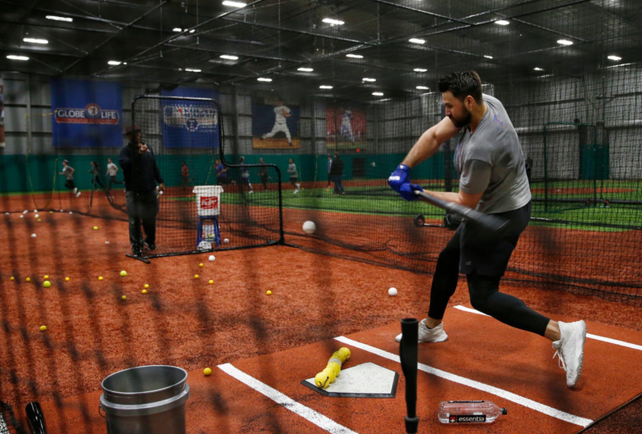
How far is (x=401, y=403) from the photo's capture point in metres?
2.89

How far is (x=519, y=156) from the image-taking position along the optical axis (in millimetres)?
3009

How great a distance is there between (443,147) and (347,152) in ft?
14.9

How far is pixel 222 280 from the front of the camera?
6373 mm

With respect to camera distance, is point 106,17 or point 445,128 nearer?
point 445,128

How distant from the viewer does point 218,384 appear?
3192 millimetres

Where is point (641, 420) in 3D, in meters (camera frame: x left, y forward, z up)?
(-1.62, 2.67, -1.03)

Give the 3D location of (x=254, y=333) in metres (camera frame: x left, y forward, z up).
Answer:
(0.55, 4.24, -0.96)

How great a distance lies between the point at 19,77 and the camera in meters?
11.6

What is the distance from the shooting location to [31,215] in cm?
1503

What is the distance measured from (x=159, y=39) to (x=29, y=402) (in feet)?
66.9

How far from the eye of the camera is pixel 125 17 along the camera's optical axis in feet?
61.5

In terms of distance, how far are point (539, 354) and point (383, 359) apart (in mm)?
1089

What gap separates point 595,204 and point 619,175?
10.7 ft

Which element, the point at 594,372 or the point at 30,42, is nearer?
the point at 594,372

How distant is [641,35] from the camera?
67.4ft

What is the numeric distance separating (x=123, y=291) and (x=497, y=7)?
16.8 metres

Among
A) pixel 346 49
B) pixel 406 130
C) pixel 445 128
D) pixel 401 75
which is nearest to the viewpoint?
pixel 445 128

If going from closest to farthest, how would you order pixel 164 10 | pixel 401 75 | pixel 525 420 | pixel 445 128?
pixel 525 420 → pixel 445 128 → pixel 164 10 → pixel 401 75

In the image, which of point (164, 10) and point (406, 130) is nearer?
point (406, 130)

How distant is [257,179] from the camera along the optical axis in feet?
54.8

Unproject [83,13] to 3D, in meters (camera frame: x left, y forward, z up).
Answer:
(8.22, 17.53, 7.04)

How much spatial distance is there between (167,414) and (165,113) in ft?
38.8
